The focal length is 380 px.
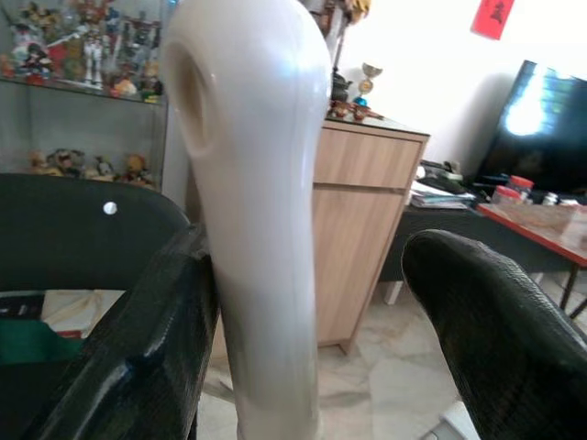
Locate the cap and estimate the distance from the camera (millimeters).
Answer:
[248,182], 66 millimeters

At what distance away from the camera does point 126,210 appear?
640mm

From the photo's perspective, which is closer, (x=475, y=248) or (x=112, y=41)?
(x=475, y=248)

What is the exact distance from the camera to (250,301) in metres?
0.078

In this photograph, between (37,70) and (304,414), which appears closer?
(304,414)

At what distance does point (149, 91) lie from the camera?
3.312 feet

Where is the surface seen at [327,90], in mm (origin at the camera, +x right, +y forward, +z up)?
(6, 67, 24)

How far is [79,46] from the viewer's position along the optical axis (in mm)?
948

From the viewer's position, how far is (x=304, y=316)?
8.0 cm

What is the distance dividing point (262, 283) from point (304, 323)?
1.4 cm

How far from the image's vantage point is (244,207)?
0.225 ft

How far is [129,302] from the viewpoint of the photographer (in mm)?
62

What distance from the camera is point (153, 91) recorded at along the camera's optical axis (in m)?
1.011

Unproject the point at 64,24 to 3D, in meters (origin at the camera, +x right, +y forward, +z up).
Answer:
(-0.633, 0.984, 0.543)

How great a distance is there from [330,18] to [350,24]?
18.2 centimetres

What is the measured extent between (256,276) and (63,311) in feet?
3.560

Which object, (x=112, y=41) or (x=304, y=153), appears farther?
(x=112, y=41)

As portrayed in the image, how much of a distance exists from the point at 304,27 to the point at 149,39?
1219mm
